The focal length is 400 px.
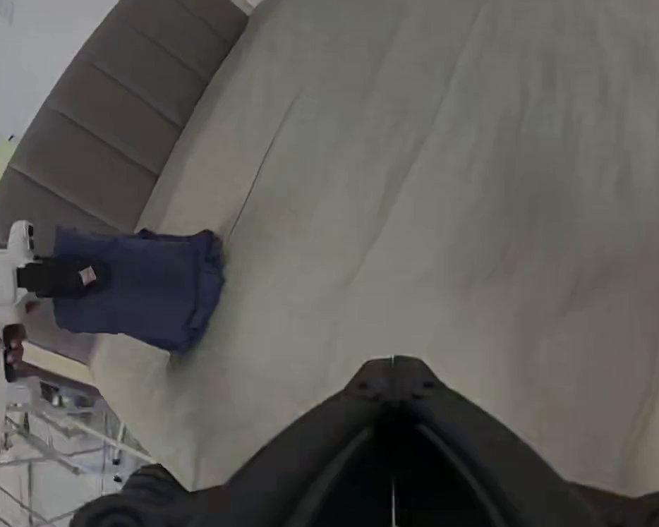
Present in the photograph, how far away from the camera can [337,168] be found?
0.408 m

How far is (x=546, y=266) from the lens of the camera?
21.9 cm

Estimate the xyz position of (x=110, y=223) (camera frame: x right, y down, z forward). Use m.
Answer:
(-0.528, -0.077, 0.879)

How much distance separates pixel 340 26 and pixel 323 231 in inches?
15.20

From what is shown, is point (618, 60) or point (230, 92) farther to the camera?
point (230, 92)

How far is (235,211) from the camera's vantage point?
1.769 ft

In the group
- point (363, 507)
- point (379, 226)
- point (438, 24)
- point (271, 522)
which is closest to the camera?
point (271, 522)

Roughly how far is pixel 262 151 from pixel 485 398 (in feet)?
1.485

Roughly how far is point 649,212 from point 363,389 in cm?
20.1

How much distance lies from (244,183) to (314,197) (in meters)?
0.178

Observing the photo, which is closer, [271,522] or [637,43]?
[271,522]

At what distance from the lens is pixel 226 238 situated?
1.726 feet

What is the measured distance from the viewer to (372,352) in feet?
0.957

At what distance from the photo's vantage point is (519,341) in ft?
0.709

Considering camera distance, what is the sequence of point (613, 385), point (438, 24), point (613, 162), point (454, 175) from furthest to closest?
point (438, 24)
point (454, 175)
point (613, 162)
point (613, 385)

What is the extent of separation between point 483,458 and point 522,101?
287 millimetres

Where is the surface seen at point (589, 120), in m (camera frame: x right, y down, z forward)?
(0.178, -0.095, 0.223)

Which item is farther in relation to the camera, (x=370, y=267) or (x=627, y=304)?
(x=370, y=267)

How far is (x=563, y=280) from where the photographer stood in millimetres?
208

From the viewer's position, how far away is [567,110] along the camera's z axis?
238mm

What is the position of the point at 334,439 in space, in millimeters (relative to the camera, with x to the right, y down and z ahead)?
(0, 37, 80)

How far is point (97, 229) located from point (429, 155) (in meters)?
0.831

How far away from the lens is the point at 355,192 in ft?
1.221
